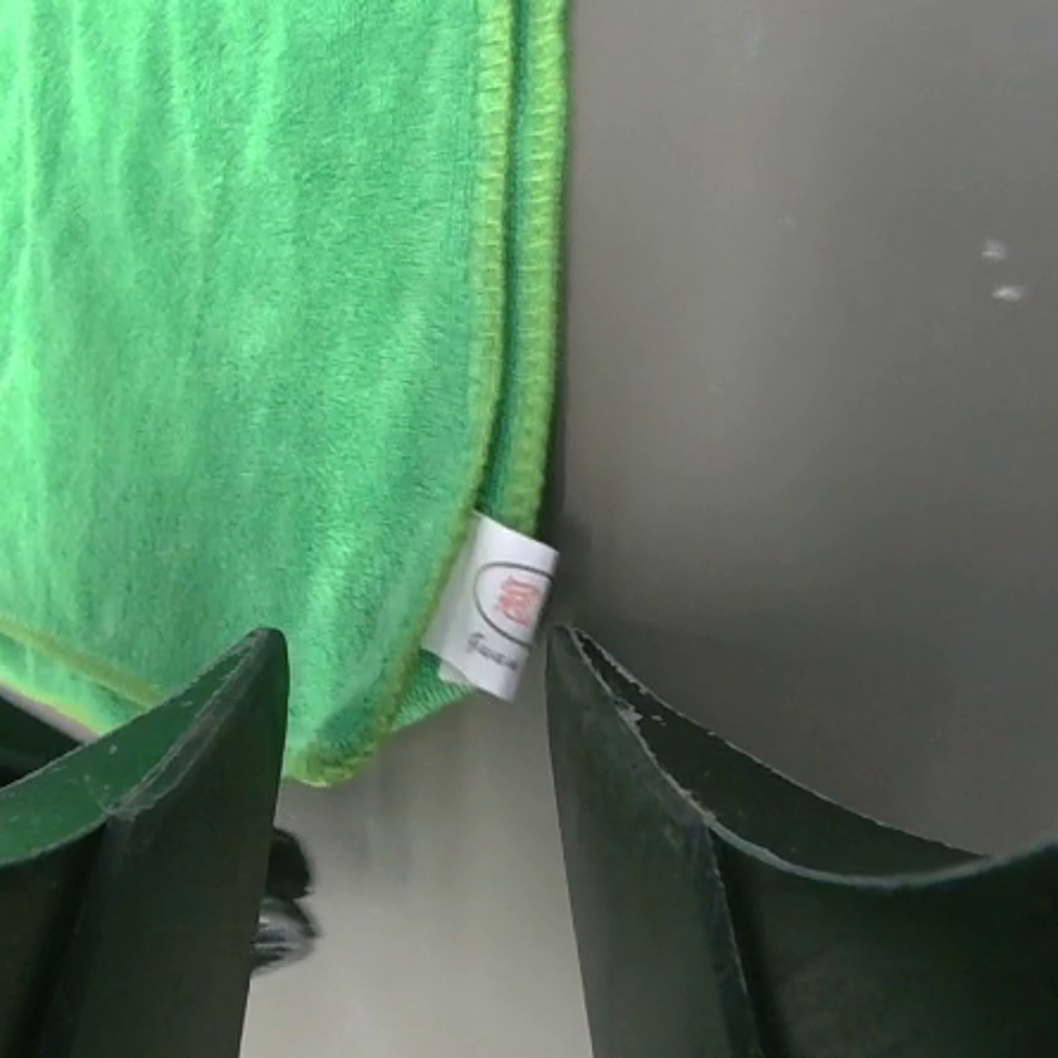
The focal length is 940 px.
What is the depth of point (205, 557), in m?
0.208
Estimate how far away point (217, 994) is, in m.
0.099
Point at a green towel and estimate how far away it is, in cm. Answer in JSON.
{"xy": [215, 203], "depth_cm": 19.9}
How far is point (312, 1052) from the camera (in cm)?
20.1
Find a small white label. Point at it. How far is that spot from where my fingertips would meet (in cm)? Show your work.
Where the fingertips would meet: pixel (416, 648), depth ≈ 14.9 cm
Small white label: pixel (490, 609), depth ≈ 15.2 cm
Forward = object depth − fingertip depth = 15.2 − 14.9 = 0.3 cm
Right of the fingertips ≈ 1.2 cm
Down from the fingertips ≈ -0.6 cm
Total distance = √(forward² + right² + down²) = √(0.3² + 1.2² + (-0.6)²) = 1.4 cm
